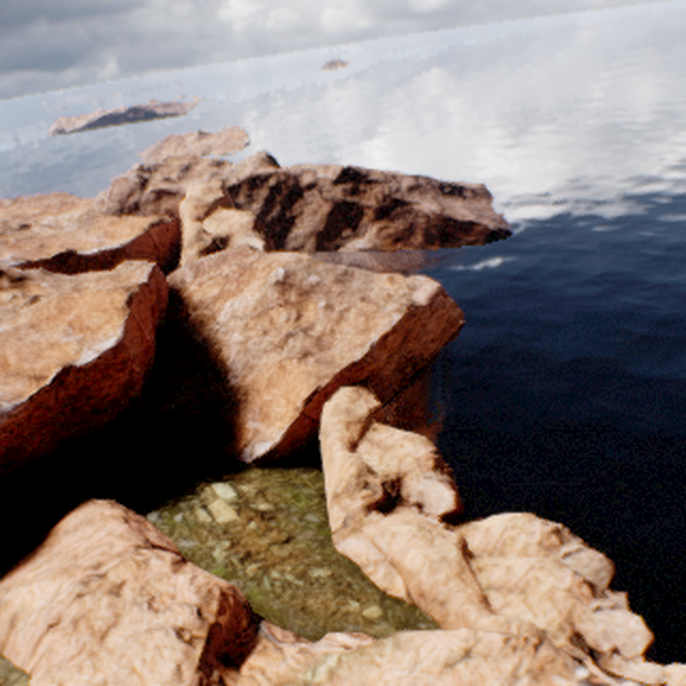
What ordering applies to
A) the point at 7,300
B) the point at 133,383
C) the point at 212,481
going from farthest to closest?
1. the point at 7,300
2. the point at 133,383
3. the point at 212,481

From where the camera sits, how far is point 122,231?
7711cm

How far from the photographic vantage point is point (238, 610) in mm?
27546

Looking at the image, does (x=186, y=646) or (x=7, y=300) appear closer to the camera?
(x=186, y=646)

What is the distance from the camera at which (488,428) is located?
170 feet

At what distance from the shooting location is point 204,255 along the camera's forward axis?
247 feet

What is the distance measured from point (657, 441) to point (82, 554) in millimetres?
38381

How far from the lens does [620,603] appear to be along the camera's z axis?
119 ft

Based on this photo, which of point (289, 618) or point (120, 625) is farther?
point (289, 618)

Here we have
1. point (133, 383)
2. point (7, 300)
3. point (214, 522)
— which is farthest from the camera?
point (7, 300)

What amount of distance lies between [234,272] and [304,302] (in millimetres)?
10257

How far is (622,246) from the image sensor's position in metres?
83.8

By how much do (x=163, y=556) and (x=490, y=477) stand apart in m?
24.5

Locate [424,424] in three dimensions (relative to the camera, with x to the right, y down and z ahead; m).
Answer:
(5.78, 6.35, 52.82)

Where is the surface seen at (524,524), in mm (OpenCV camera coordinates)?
(9859, 10317, 39332)

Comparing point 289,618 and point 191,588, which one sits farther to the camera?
point 289,618

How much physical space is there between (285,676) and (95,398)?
25618mm

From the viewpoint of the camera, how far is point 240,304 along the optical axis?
62.5m

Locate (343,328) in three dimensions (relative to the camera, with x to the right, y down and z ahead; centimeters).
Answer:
(-36, -99, 5584)

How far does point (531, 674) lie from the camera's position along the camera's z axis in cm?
2202

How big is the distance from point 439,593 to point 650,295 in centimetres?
4803

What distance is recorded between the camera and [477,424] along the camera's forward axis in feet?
172

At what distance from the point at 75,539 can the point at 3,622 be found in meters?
5.47
